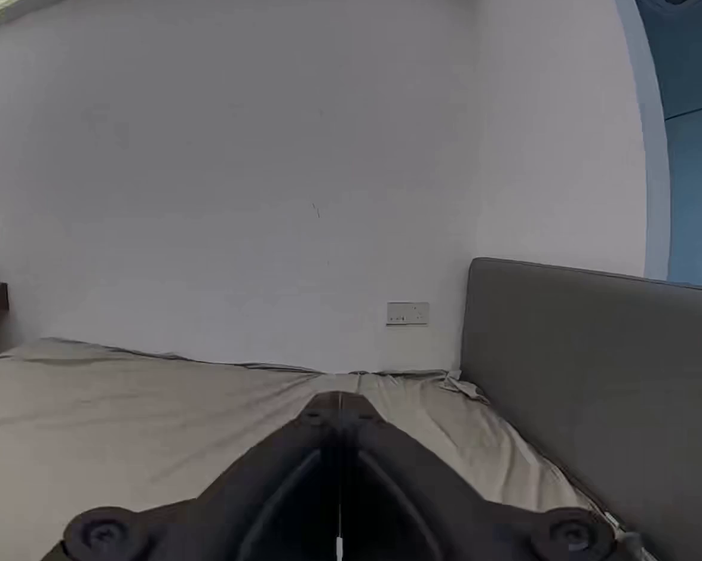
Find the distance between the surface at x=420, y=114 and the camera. 1.29 m
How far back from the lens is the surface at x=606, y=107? 0.63 m
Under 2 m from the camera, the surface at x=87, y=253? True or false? True
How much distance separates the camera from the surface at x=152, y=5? 1.07 m
